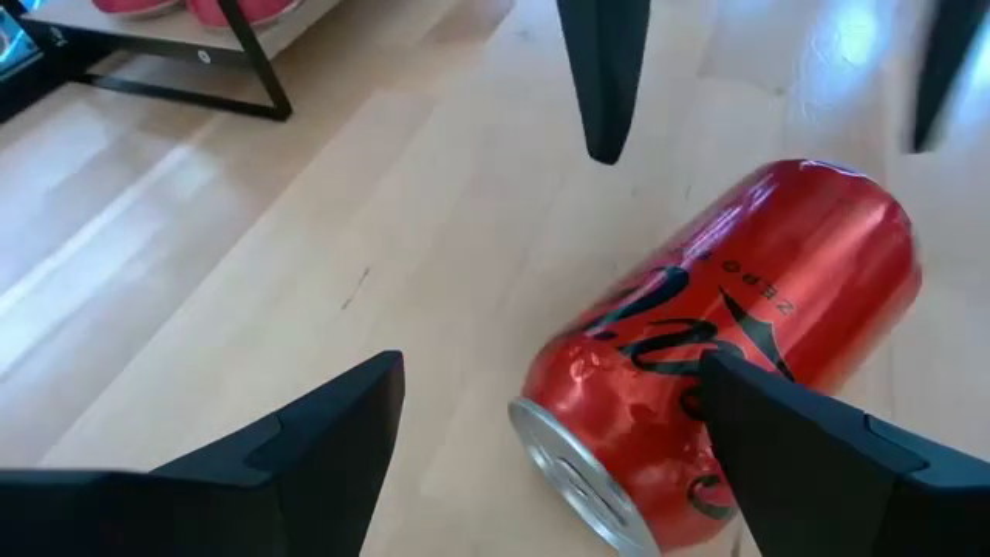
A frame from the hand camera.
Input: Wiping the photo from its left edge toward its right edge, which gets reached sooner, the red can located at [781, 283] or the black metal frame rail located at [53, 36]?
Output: the black metal frame rail
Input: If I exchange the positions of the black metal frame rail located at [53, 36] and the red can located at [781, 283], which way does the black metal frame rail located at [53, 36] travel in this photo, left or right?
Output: right
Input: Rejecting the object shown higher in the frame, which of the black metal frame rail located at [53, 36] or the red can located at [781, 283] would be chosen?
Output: the red can
